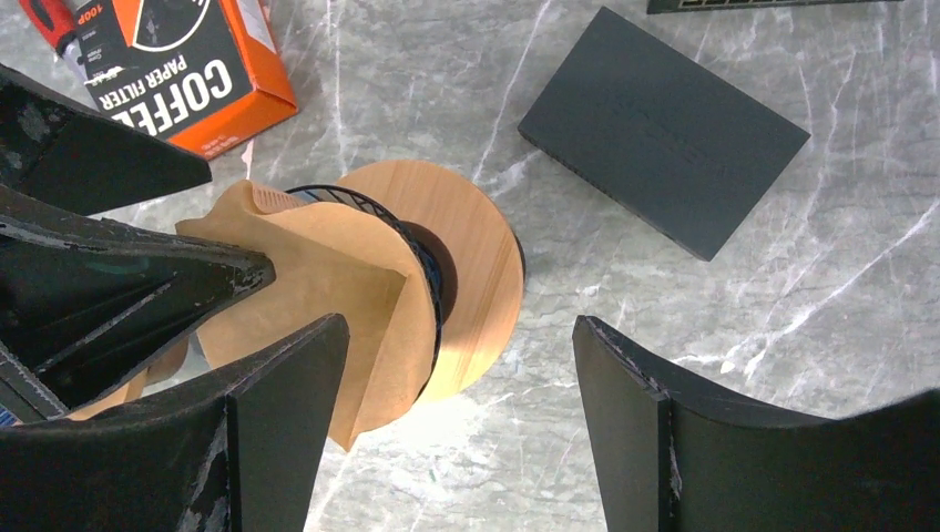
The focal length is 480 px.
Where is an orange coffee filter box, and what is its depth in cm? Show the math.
Location: (187, 74)
Edge pixels: (90, 79), (287, 79)
Size in pixels = 287 - 90 = 197 px
Physical size ≈ 15.1 cm
Distance = focal length · physical size / size in pixels = 480 · 15.1 / 197 = 36.8 cm
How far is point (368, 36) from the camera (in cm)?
38.6
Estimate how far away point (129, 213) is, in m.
0.443
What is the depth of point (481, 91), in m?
0.368
